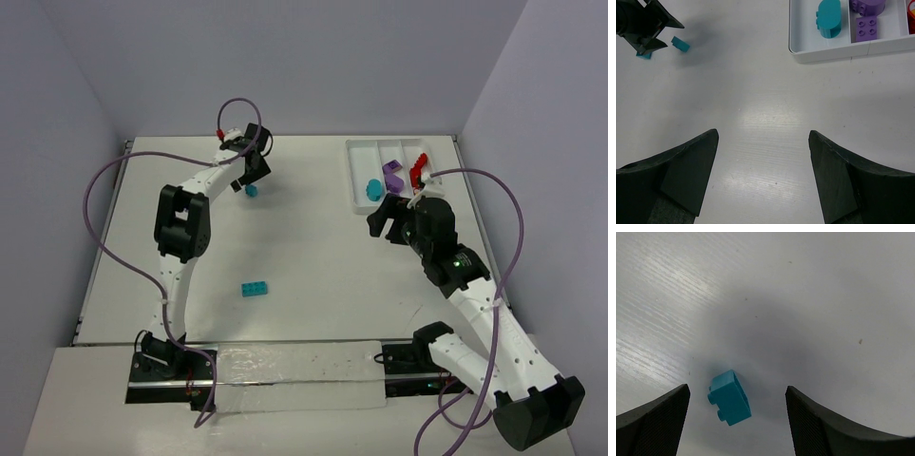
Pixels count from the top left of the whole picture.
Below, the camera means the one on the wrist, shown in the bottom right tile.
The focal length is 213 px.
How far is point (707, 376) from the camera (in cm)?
17.8
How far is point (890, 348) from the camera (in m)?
0.187
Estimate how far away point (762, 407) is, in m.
0.190
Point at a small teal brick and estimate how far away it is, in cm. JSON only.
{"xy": [730, 397], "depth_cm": 15.5}
